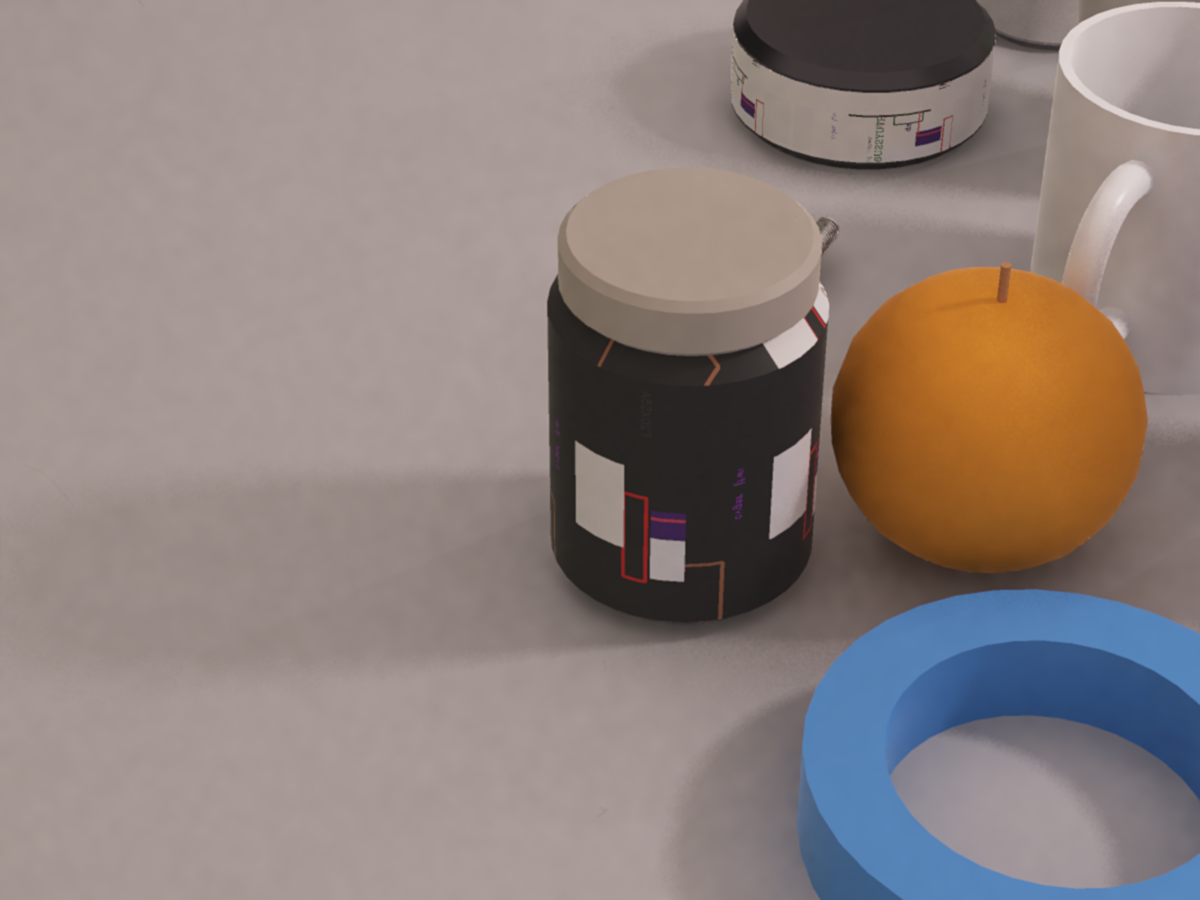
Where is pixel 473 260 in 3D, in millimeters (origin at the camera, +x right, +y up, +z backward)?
(-38, 57, -725)

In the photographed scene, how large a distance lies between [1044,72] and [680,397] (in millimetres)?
326

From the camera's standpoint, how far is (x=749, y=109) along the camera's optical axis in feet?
2.540

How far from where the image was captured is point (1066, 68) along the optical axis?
25.53 inches

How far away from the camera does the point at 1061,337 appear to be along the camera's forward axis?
0.572 metres

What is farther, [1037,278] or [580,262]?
[1037,278]

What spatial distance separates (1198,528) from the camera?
624mm

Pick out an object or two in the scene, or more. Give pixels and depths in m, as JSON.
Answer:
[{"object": "mug", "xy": [1130, 183], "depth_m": 0.621}]

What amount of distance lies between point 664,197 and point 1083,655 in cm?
14.5

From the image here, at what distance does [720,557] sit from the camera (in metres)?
0.575

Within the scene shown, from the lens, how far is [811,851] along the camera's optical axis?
52.3cm

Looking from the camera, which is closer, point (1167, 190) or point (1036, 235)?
point (1167, 190)

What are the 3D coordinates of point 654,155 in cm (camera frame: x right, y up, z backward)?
(1.8, 9.5, -77.4)

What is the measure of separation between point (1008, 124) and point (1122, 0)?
0.088 m

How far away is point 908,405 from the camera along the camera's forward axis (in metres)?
0.571

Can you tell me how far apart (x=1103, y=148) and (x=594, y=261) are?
0.167 meters

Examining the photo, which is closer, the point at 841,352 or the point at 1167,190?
the point at 1167,190

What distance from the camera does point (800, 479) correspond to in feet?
1.894
